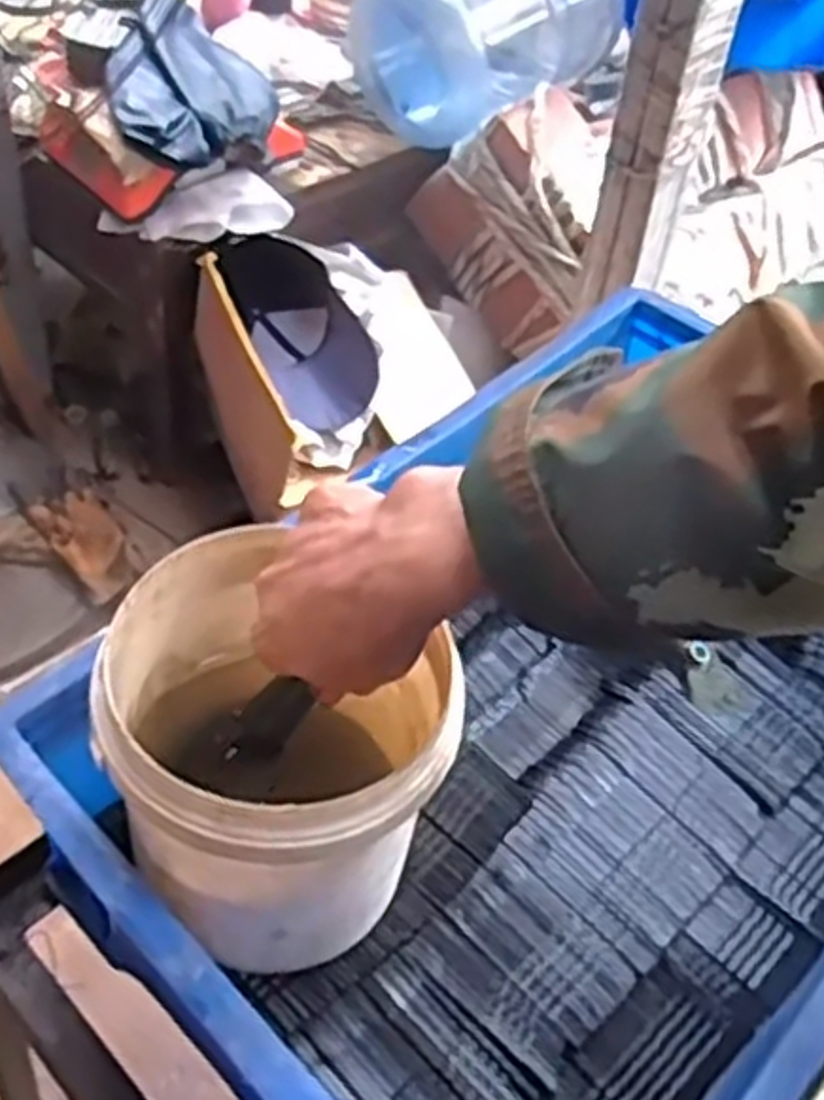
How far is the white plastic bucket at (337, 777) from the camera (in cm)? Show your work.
Opposite edges: (277, 523), (277, 975)
Actual size ≈ 21.1 cm
Size in pixels = 975 - 523 = 452 px
Focal length ≈ 1140 px
Distance from the camera = focal length * actual size / size in pixels = 1140 * 21.1 / 452 = 53.2 cm
